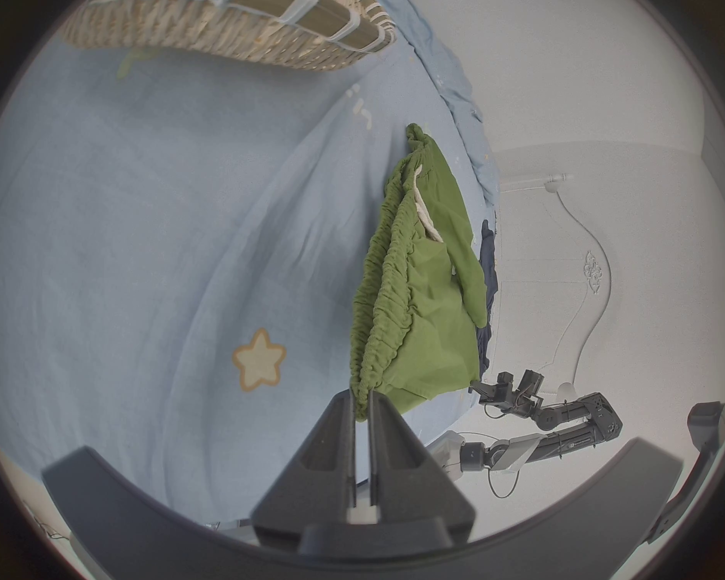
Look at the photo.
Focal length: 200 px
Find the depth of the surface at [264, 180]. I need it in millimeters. About 105 millimeters.
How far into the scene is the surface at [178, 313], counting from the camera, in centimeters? Estimated at 7.4 centimeters.
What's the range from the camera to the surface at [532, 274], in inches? Its depth is about 33.6 inches.
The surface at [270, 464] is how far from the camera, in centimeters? The depth is 10.4 centimeters.
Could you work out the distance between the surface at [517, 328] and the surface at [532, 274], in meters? Around 0.298 meters, point to point.
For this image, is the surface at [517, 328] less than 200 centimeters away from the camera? Yes
